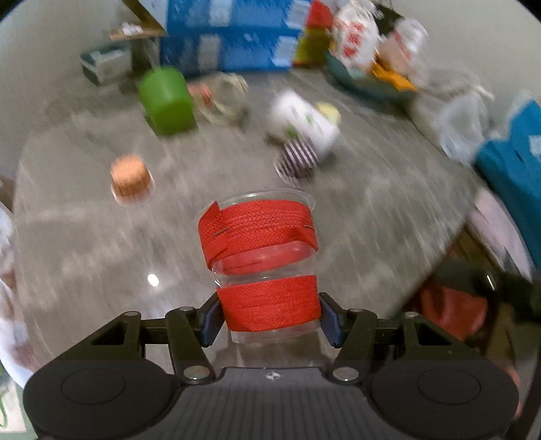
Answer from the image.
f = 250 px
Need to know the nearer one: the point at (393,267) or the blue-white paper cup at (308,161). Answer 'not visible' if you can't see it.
not visible
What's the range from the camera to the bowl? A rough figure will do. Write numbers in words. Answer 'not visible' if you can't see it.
forty-three centimetres
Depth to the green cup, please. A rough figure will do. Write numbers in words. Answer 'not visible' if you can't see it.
twenty-six centimetres
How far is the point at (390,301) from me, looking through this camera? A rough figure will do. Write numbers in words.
twenty-three centimetres
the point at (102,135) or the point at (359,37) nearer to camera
the point at (102,135)
